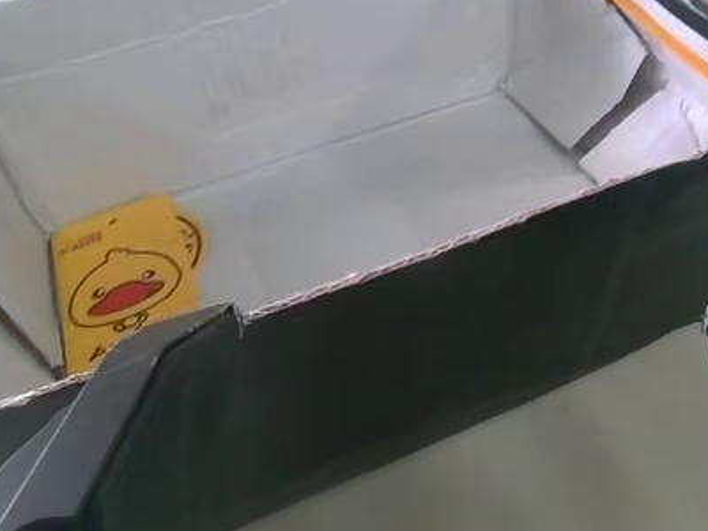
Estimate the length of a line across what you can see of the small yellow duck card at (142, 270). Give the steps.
Real size ≈ 4.8 cm
Edge pixels: (57, 305), (205, 246)
Size in the image = √((205 - 57)² + (305 - 246)²) = 159 px
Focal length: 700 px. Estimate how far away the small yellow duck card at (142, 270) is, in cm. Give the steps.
Distance = focal length × real size / size in the image = 700 × 4.8 / 159 = 21.1 cm
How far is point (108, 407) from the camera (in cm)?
6.9
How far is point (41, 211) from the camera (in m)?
0.227
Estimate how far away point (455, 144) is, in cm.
25.9
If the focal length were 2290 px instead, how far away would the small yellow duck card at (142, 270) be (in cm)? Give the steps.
Distance = focal length × real size / size in the image = 2290 × 4.8 / 159 = 69.1 cm
